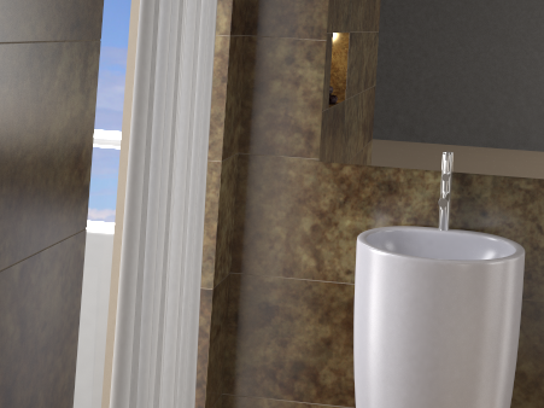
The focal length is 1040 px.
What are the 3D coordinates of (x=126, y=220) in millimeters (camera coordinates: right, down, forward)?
(-293, 26, 2212)

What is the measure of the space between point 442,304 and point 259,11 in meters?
1.04

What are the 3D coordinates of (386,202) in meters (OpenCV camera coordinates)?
(0.34, -0.01, 3.17)

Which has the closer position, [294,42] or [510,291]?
[510,291]

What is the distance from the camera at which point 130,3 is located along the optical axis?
2985mm

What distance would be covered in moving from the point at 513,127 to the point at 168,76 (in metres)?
1.19

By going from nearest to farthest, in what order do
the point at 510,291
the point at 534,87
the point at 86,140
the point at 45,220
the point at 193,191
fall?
the point at 45,220
the point at 86,140
the point at 193,191
the point at 510,291
the point at 534,87

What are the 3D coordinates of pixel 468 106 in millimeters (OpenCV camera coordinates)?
(578, -278, 3069)

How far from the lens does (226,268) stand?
3.24 m

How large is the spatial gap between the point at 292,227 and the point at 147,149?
3.59ft

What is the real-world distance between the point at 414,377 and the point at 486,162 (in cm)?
67

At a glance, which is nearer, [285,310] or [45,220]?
[45,220]

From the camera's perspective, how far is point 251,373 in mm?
3341

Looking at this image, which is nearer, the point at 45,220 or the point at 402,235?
the point at 45,220

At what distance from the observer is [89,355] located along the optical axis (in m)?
3.16

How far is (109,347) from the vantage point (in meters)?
3.15

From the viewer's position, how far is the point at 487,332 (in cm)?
277

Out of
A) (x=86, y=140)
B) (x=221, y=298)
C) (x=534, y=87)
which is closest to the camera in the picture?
(x=86, y=140)

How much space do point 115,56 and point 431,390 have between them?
1.24 m

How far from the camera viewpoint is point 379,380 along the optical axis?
2.85 meters

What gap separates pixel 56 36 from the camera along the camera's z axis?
1816mm

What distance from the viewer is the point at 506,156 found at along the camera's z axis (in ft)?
10.1

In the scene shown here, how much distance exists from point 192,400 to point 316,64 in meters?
1.01
